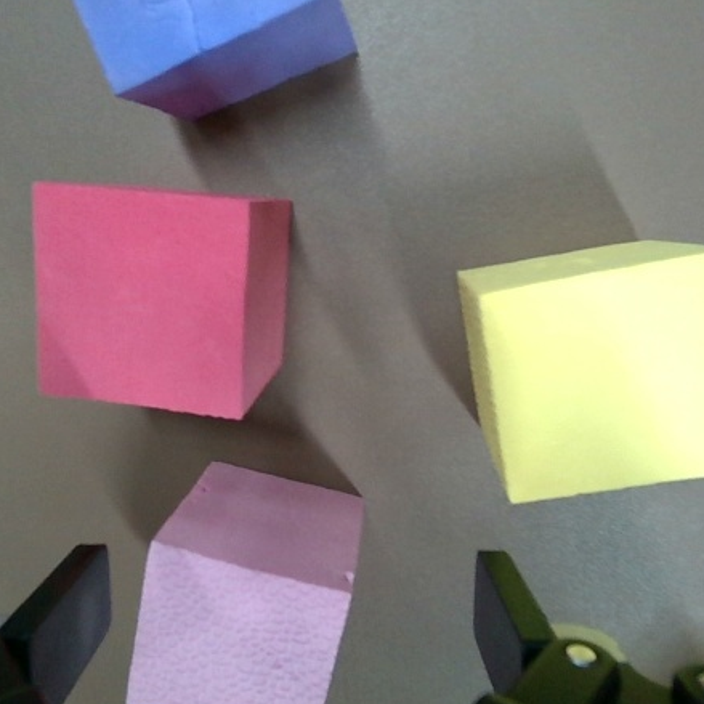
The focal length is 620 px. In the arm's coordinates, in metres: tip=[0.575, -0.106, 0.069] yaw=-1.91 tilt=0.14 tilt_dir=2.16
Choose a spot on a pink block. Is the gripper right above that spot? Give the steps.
Pink block: at (244, 614)
Spot straight below the gripper: (321, 471)
Offset right in the picture ≈ -0.016 m
Offset up in the picture ≈ -0.017 m
Picture right, in the arm's axes = (cos(yaw), sin(yaw)) = (cos(-1.91), sin(-1.91)) = (-0.333, -0.943)
Picture up, in the arm's axes = (-sin(yaw), cos(yaw)) = (0.943, -0.333)
Move = offset right · picture right + offset up · picture up = -0.016 · (-0.333, -0.943) + (-0.017) · (0.943, -0.333) = (-0.011, 0.021) m
Goal = tip + move = (0.575, -0.106) + (-0.011, 0.021) = (0.564, -0.085) m
Distance to move = √((-0.011)² + 0.021²) = 0.024 m
Lined up (within 0.02 m)? 0.024 ≥ 0.02, so no
